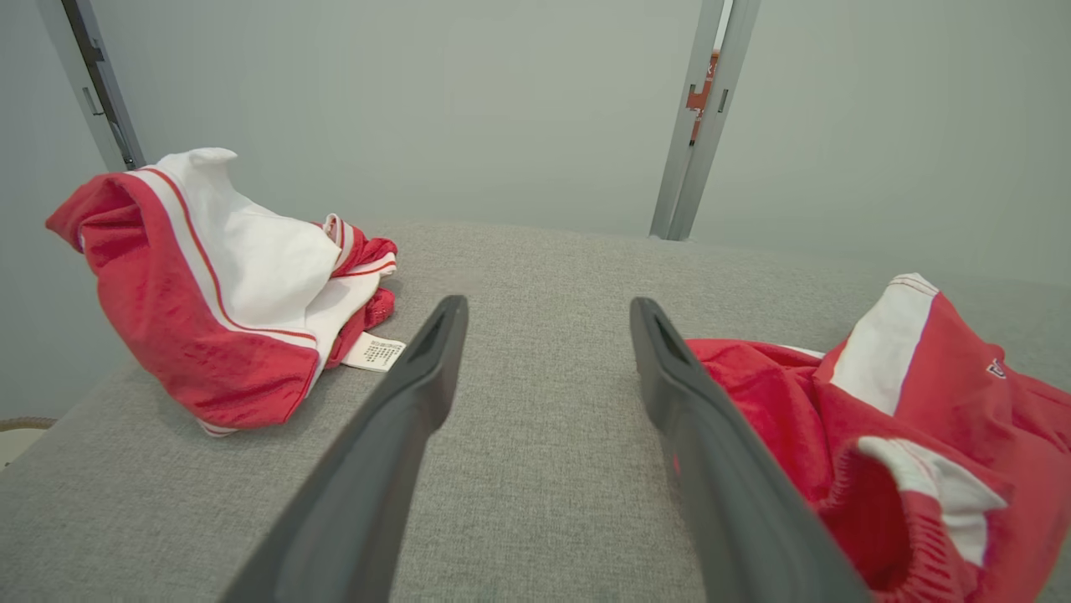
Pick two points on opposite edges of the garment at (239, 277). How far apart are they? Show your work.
Physical size ≈ 13.3 cm
Opposite edges: (133, 171), (329, 367)
Size in pixels = √((329 - 133)² + (367 - 171)²) = 277 px
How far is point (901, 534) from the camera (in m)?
0.114
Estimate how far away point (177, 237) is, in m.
0.190
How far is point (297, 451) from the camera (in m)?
0.205
